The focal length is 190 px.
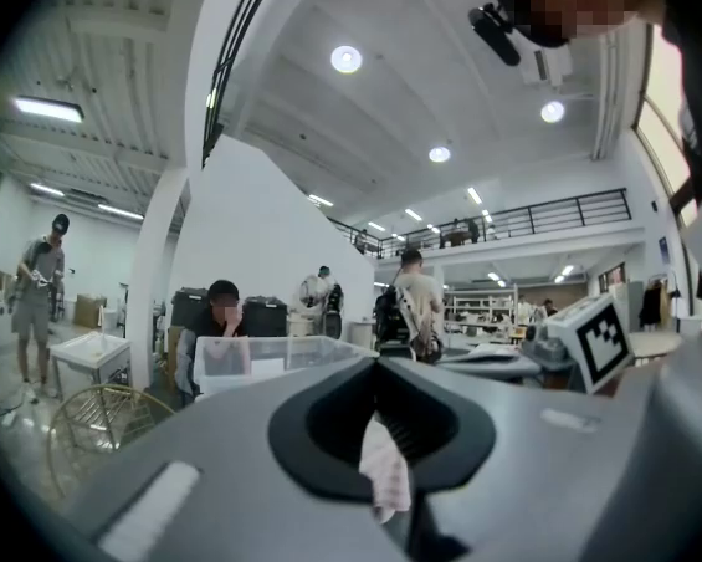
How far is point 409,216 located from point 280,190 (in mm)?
6707

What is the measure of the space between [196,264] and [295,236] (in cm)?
171.6

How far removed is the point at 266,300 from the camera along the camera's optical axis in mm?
2390

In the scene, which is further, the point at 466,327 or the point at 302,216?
the point at 466,327

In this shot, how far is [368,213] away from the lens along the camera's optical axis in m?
8.146

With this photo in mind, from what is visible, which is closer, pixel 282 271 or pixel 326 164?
pixel 282 271

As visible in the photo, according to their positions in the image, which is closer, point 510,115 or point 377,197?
point 510,115

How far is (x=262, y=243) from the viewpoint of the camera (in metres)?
3.021

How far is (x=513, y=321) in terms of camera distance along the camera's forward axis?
366.3 centimetres

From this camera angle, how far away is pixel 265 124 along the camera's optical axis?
4656 millimetres

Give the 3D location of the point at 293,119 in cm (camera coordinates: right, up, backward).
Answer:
(-187.0, 484.1, -449.0)

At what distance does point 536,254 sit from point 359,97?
596.2 centimetres

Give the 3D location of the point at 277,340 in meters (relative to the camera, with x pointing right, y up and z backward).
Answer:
(-0.351, -0.283, -0.863)

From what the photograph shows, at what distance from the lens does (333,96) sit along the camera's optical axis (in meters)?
3.720

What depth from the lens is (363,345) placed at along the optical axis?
12.363ft

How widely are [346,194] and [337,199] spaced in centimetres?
56.6

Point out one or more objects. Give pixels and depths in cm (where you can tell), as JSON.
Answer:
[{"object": "person", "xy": [221, 316], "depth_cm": 118.1}, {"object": "clear bin", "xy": [270, 359]}]

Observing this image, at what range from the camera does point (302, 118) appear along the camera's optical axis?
175.13 inches
